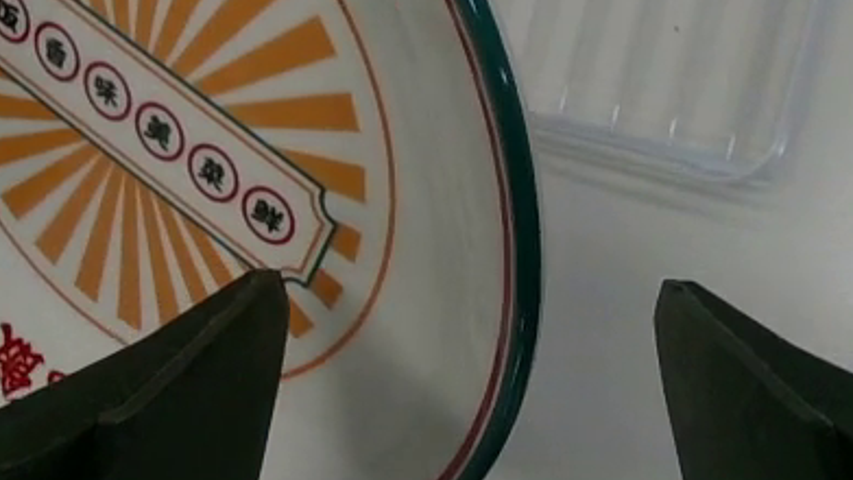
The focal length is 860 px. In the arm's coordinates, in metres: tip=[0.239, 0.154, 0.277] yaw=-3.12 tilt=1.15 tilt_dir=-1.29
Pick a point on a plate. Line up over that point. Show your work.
Plate: at (138, 77)
Spot straight below the gripper: (464, 298)
Gap right in the image ≈ -0.061 m
Gap up in the image ≈ 0.045 m
Image right, in the arm's axes = (cos(yaw), sin(yaw)) = (cos(-3.12), sin(-3.12)) = (-1.000, -0.022)
Image up, in the arm's axes = (-sin(yaw), cos(yaw)) = (0.022, -1.000)
Move = gap right * image right + gap up * image up = -0.061 * (-1.000, -0.022) + 0.045 * (0.022, -1.000) = (0.062, -0.044) m
Goal = tip + move = (0.239, 0.154) + (0.062, -0.044) = (0.301, 0.110) m
Distance to move = sqrt(0.062^2 + (-0.044)^2) = 0.076 m
Lined up to begin with (within 0.02 m)? 0.076 >= 0.02, so no
